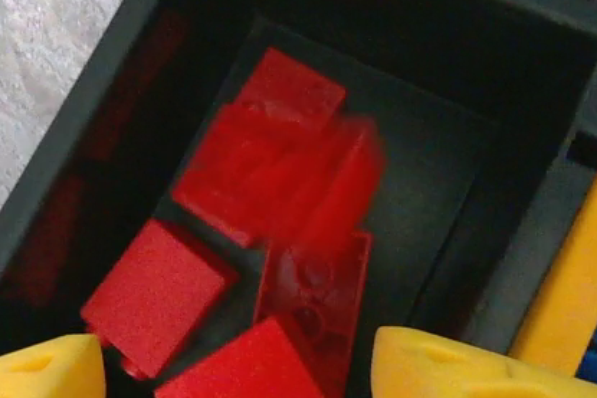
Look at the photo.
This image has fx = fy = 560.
### How far does the red lego at (167, 280) lie from the point of view of this shot (cm)?
17.5 centimetres

### Left/right offset of the red lego at (167, 280) with respect to the end effector (cm)?
2.1 centimetres to the left

